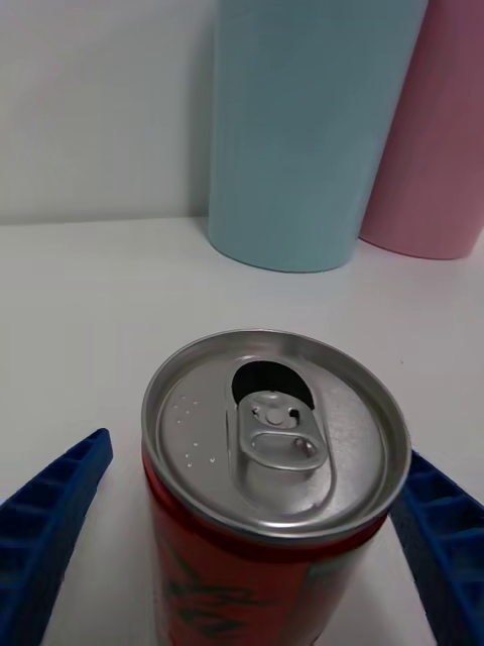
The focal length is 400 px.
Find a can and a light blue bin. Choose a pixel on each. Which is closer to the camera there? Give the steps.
Can: at (262, 482), depth ≈ 6.8 cm
Light blue bin: at (303, 117), depth ≈ 28.3 cm
Comparison: 6.8 < 28.3
Closer to the camera: can
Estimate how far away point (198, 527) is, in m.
0.065
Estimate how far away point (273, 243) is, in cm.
34.4
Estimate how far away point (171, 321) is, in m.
0.280
